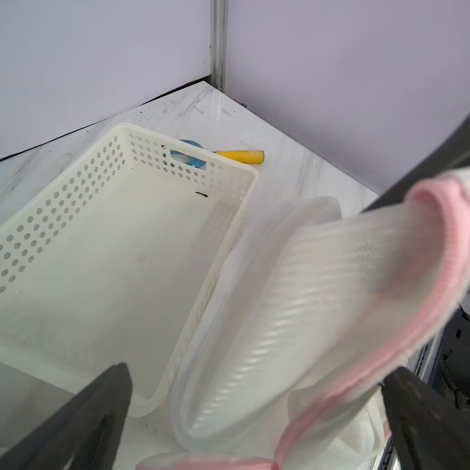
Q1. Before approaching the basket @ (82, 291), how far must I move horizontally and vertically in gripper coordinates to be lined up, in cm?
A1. Left: 24.2 centimeters, down: 14.2 centimeters.

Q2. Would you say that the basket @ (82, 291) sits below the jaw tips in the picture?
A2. No.

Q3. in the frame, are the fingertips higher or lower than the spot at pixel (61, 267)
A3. Lower.

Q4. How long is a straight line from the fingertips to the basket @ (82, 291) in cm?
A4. 35.9 centimeters.

